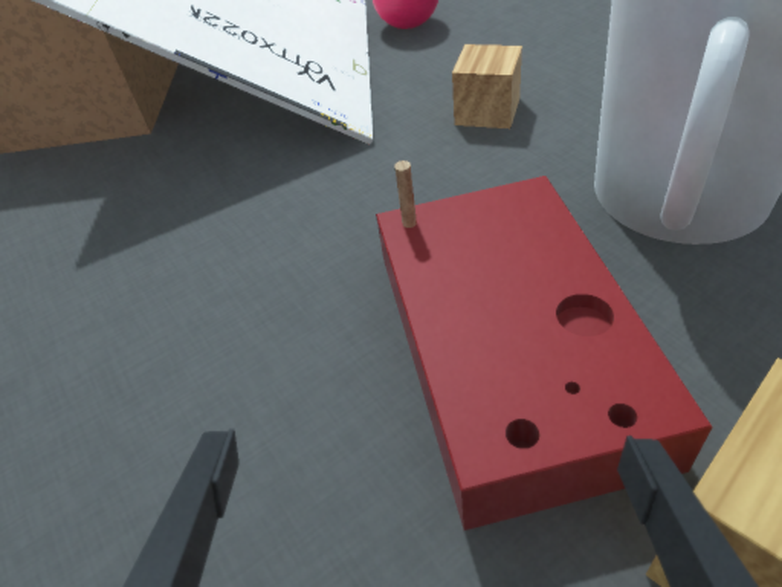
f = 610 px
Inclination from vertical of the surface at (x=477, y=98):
0 deg
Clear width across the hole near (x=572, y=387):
4 mm
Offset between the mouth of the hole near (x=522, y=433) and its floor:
12 mm
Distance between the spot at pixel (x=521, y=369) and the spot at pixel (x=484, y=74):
167 mm
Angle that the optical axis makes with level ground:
47 deg
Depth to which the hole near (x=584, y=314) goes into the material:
6 mm
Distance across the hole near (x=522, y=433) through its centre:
9 mm
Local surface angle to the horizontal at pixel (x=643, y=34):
87 deg
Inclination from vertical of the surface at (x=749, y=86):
3 deg
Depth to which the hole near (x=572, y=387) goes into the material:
5 mm
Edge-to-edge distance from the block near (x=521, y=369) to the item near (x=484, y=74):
73 mm
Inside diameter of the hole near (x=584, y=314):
17 mm
